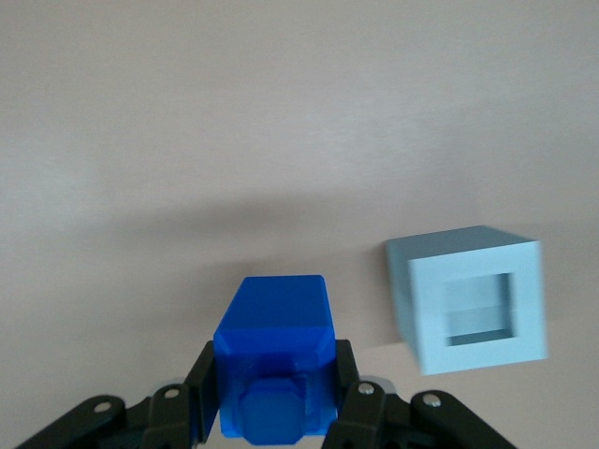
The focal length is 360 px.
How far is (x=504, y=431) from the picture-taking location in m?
0.359

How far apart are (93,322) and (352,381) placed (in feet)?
1.051

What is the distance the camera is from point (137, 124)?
31.7cm

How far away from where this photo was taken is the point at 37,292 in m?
0.340

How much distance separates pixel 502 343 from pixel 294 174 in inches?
8.37

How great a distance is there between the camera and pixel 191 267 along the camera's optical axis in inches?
13.24

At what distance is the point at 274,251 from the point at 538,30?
299mm

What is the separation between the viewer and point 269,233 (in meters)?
0.332

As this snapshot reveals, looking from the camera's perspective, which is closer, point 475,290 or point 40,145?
point 475,290

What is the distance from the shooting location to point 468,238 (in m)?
0.290

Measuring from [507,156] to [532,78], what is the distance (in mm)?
70

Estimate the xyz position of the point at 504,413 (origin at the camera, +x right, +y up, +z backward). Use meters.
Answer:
(0.200, -0.189, -0.357)

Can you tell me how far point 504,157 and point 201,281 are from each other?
0.978 ft

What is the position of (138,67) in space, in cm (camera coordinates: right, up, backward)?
(-14.3, 13.7, -31.0)

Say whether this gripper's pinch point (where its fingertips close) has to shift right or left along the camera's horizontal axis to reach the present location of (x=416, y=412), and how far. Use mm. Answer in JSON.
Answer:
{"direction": "right", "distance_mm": 41}

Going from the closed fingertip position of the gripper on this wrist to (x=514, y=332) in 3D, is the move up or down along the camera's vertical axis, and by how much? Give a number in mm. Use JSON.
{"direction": "down", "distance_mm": 26}

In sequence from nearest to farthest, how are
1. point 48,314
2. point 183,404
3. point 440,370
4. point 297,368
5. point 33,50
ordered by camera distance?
point 183,404
point 297,368
point 440,370
point 33,50
point 48,314

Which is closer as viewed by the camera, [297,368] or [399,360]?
[297,368]

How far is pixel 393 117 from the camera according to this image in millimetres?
317

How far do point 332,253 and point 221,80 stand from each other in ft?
0.599

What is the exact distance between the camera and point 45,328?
0.345m

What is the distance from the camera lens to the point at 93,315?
34.3 cm

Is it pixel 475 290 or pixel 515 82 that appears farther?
pixel 515 82

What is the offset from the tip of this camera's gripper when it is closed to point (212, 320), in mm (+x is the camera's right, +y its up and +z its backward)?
(-77, -38, -189)

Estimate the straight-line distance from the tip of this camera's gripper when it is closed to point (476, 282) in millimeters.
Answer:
176

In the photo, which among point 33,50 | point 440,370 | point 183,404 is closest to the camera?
point 183,404

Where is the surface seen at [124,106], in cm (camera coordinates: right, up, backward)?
(-15.7, 10.5, -31.5)
